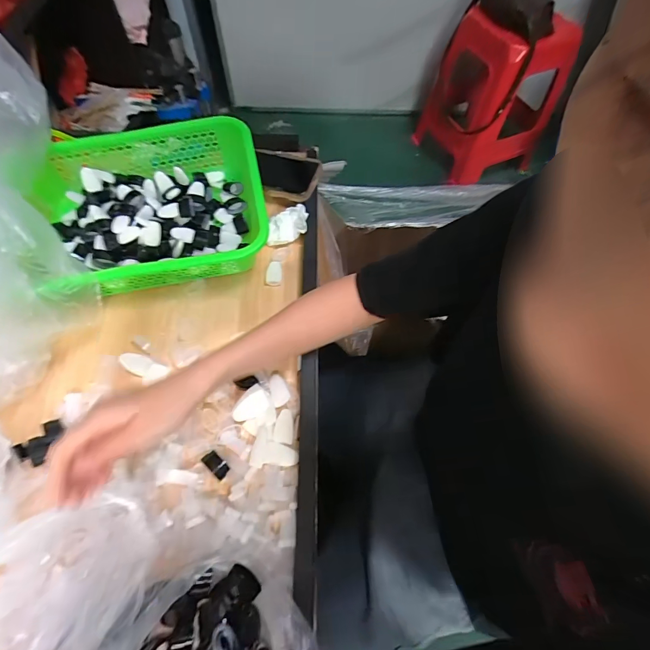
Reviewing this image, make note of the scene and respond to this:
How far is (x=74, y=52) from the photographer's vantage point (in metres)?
1.172

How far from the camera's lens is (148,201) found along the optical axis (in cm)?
55.3

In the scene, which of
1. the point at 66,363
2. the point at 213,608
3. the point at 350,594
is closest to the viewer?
the point at 213,608

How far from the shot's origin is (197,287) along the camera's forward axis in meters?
0.539

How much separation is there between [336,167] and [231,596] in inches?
42.77

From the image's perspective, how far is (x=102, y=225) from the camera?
52.2 cm

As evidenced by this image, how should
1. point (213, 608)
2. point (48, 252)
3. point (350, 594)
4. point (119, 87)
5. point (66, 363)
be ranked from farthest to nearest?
point (119, 87), point (66, 363), point (350, 594), point (48, 252), point (213, 608)

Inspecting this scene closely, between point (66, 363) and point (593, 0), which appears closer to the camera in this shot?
point (66, 363)

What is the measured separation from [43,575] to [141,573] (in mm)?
117

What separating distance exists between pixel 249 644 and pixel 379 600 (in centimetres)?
17.8

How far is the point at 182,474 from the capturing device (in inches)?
16.28

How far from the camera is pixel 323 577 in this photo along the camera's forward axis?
1.468 ft

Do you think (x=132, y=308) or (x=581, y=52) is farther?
(x=581, y=52)

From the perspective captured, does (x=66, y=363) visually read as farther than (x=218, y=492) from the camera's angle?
Yes

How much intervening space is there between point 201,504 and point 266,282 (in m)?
0.301

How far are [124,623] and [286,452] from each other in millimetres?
200

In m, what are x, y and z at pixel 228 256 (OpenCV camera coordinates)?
(-0.122, -0.086, 0.465)

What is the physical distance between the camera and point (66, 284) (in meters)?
0.426

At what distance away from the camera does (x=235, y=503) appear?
405mm

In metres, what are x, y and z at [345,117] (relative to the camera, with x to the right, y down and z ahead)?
(0.105, -1.069, 1.899)

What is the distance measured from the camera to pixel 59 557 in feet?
1.207

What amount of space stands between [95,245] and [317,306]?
34.8cm

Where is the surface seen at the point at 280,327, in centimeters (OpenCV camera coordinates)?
(-4.7, 0.3, 38.6)
